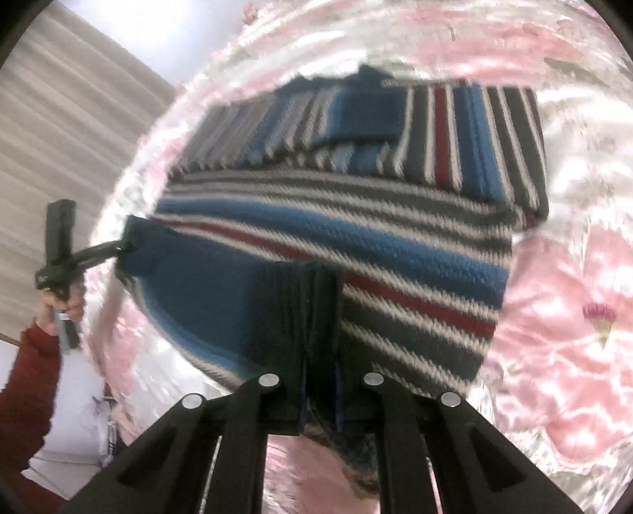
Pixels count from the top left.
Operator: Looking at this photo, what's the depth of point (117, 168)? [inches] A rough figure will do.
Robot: 35 in
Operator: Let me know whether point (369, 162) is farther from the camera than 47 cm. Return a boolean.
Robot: False
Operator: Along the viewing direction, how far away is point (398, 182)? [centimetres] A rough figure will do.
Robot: 21 cm
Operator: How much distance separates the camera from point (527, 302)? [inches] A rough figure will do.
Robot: 5 in
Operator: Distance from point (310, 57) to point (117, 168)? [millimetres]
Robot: 1092 mm
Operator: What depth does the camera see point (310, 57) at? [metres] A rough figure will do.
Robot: 0.39 m
